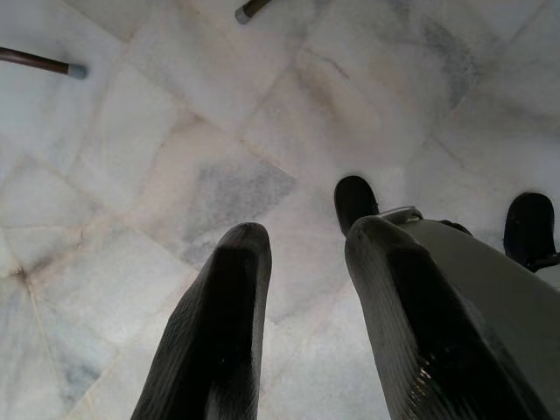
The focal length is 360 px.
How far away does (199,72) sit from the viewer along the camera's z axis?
2.153 feet

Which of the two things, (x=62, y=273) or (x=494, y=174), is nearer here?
(x=494, y=174)

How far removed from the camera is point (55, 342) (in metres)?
0.733

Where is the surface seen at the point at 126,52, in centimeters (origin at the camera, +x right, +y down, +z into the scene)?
(-30.0, -29.8, 67.0)

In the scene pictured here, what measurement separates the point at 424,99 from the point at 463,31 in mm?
130

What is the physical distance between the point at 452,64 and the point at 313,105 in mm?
248

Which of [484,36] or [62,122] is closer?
[484,36]

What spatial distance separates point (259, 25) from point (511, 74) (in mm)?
446

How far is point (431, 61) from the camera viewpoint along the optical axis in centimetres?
61.4

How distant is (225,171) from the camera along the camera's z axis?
0.666 metres

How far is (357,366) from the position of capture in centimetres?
66.2

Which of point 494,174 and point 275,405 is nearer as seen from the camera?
point 494,174

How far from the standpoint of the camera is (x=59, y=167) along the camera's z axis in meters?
0.706

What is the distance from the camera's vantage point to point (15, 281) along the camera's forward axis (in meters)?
0.735

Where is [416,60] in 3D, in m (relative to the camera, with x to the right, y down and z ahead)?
(0.230, -0.260, 0.616)

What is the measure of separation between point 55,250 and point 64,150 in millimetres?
205

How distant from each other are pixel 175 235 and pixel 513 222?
609 millimetres

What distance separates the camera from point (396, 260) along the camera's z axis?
7.1 centimetres

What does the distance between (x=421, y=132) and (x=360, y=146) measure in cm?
10.7

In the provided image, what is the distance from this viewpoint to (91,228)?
27.82 inches

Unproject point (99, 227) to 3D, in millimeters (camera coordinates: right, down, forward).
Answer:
(-368, 34, 704)
